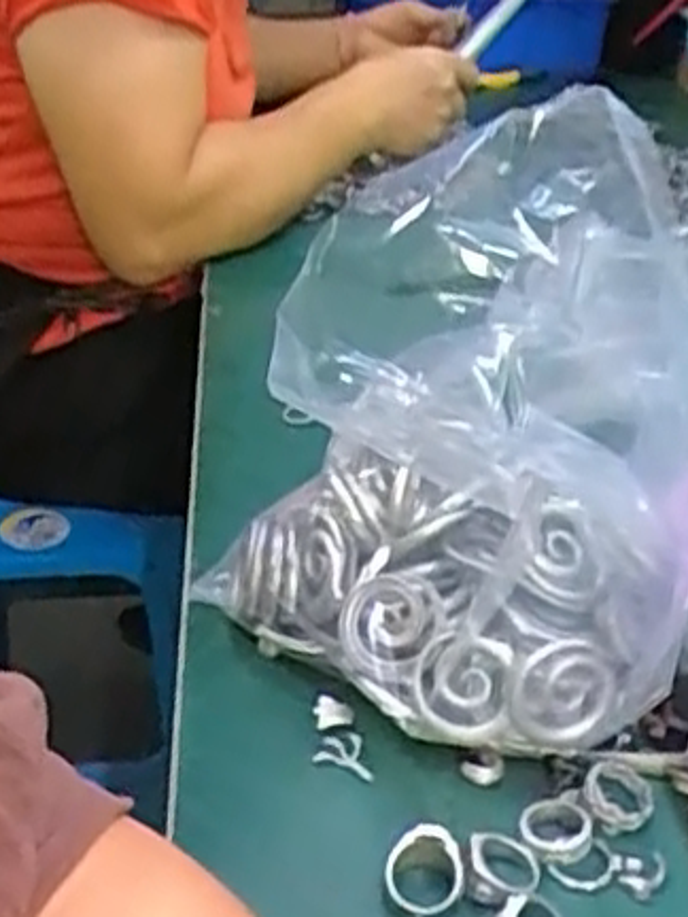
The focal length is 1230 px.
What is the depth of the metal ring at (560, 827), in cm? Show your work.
Endpoints: (518, 831), (593, 831)
Actual size ~ 2.5 cm
Apparent size = 593 - 518 = 75 px
Depth = focal length * actual size / apparent size = 1230 * 2.5 / 75 = 41.0 cm
